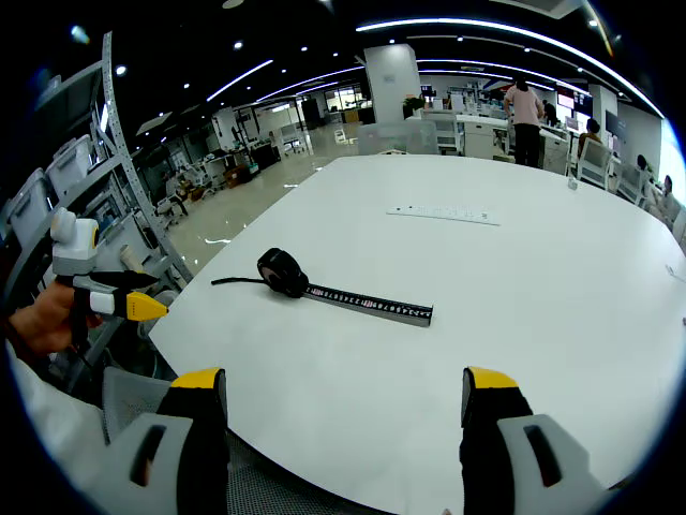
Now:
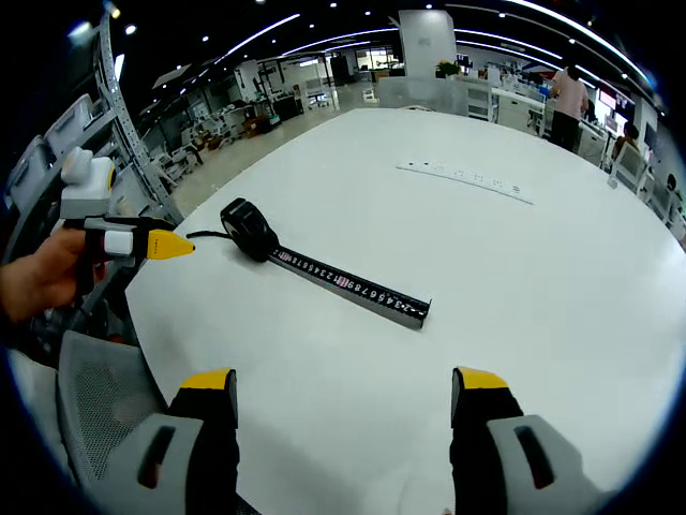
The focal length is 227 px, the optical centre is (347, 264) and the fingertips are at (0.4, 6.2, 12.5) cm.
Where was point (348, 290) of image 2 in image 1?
[373, 308]
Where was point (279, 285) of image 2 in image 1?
[310, 314]
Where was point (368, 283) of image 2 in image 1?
[387, 302]
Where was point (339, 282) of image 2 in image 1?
[365, 305]
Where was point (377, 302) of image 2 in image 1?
[396, 313]
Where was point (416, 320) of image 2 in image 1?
[425, 320]
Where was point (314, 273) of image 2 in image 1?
[344, 301]
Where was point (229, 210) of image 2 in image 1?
[269, 258]
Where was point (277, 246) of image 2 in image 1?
[308, 284]
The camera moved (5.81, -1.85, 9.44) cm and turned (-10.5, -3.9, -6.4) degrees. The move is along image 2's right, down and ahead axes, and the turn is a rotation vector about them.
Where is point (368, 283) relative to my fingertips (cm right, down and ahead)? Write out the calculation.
Match in image 1: (387, 302)
Lens distortion: small
Without the rotation = (387, 302) rotated by (10.5, 3.9, 6.4) degrees = (400, 265)
Parallax in x = 400 − 368 = 32 px
Pixels from centre = 400 − 347 = 53 px
Depth = (focal length × move right − pixels from centre × move ahead) ÷ parallax = (227 × 5.81 − 53 × 9.44) ÷ 32 = (1318.87 − 500.32) ÷ 32 = 818.55 ÷ 32 = 25.6 cm
Right of the camera = (x − centre x) × depth ÷ focal length = (368 − 347) × 25.6 ÷ 227 = 2.4 cm
Down from the camera = (y − centre y) × depth ÷ focal length = (283 − 264) × 25.6 ÷ 227 = 2.1 cm
From the fingertips = (right, down, depth) − fingertips = (2.4, 2.1, 25.6) − (0.4, 6.2, 12.5) = (2.0, -4.1, 13.1) cm
If I closed now, would that point be between the fingertips? no
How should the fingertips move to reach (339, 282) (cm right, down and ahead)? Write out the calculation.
Match in image 1: (365, 305)
Lens distortion: small
Without the rotation = (365, 305) rotated by (10.5, 3.9, 6.4) degrees = (378, 266)
Parallax in x = 378 − 339 = 39 px
Pixels from centre = 378 − 347 = 31 px
Depth = (focal length × move right − pixels from centre × move ahead) ÷ parallax = (227 × 5.81 − 31 × 9.44) ÷ 39 = (1318.87 − 292.64) ÷ 39 = 1026.23 ÷ 39 = 26.3 cm
Right of the camera = (x − centre x) × depth ÷ focal length = (339 − 347) × 26.3 ÷ 227 = -0.9 cm
Down from the camera = (y − centre y) × depth ÷ focal length = (282 − 264) × 26.3 ÷ 227 = 2.1 cm
From the fingertips = (right, down, depth) − fingertips = (-0.9, 2.1, 26.3) − (0.4, 6.2, 12.5) = (-1.3, -4.1, 13.8) cm
If I closed now, would that point be between the fingertips? no
